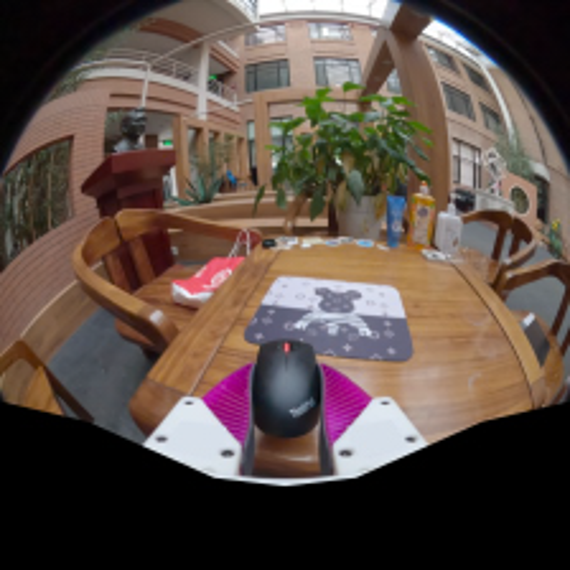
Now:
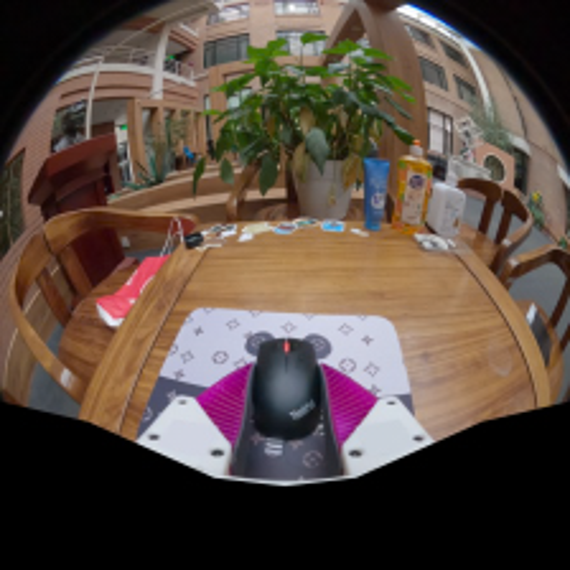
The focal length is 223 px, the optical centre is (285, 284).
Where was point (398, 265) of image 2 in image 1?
[406, 266]
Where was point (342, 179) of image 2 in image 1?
[374, 211]
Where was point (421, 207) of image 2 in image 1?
[426, 230]
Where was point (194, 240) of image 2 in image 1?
[269, 243]
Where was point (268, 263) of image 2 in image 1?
[323, 259]
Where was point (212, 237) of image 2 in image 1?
[282, 243]
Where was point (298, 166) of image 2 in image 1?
[341, 199]
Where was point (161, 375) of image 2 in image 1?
[262, 304]
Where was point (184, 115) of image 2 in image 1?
[228, 139]
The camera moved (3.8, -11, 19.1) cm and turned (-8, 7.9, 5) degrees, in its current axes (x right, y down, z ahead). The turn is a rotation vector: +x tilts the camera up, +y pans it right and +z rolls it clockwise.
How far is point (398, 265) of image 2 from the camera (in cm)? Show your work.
In image 1: (406, 266)
Lens distortion: too large to triangulate
Depth by eye: about 34.1 cm
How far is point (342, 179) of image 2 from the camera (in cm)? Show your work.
In image 1: (374, 211)
Lens distortion: too large to triangulate
Depth by eye: about 77.7 cm
